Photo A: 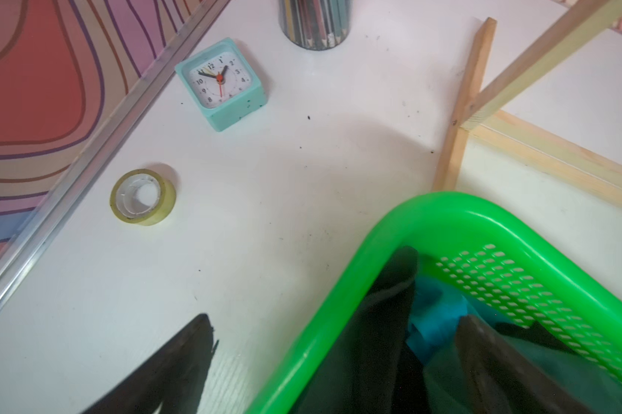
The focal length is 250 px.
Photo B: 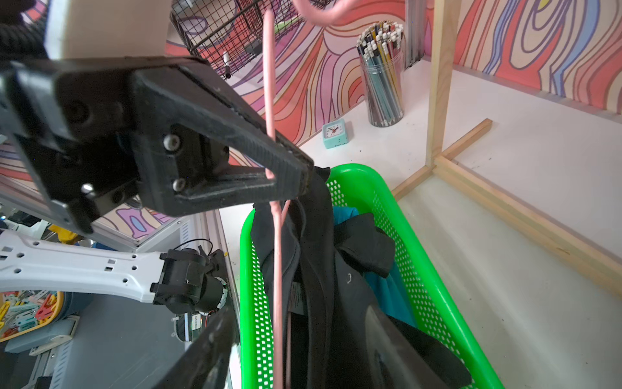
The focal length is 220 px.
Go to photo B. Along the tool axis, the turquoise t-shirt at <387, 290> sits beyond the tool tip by 5.9 inches.
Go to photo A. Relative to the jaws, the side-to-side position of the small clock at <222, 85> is 4.0 inches to the left.
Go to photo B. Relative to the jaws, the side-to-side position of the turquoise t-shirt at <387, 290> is 4.4 inches to the right.
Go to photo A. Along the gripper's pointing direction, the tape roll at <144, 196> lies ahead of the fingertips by 5.2 inches.
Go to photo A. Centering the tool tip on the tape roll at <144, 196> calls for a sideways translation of 6.6 inches to the left.
